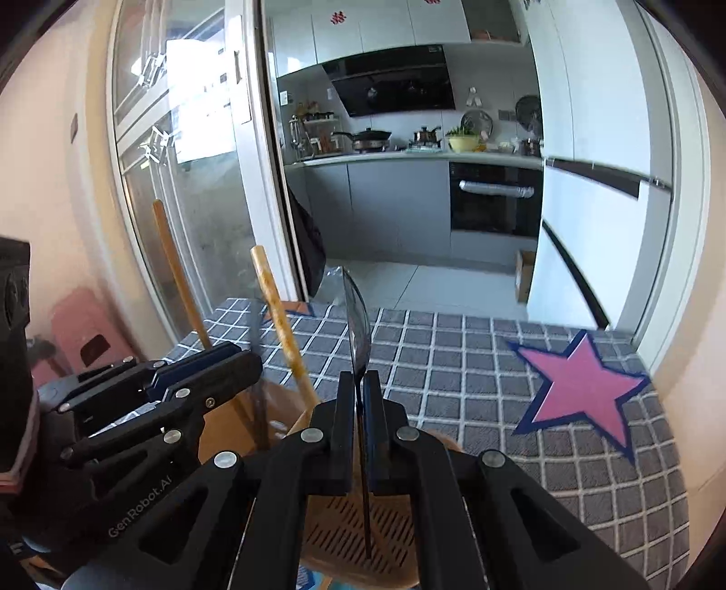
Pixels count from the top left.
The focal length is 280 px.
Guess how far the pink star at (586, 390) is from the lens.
The depth is 23.7 cm.
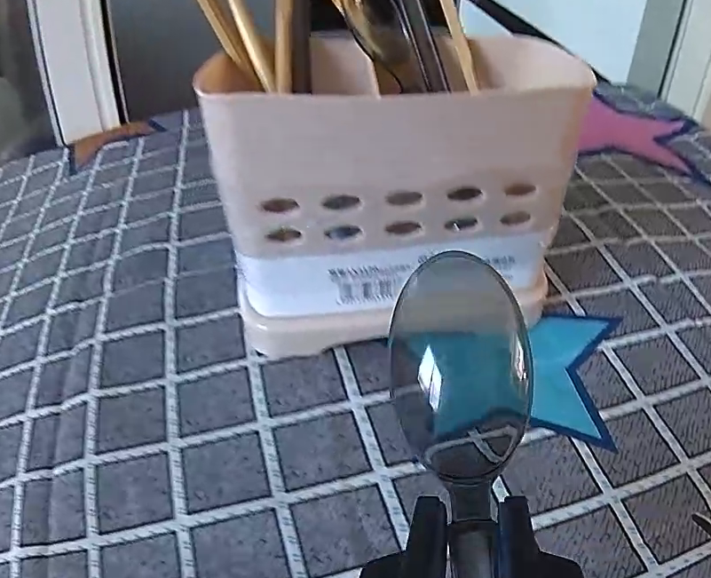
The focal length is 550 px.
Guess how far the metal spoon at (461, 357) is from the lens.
The depth is 11.7 cm.
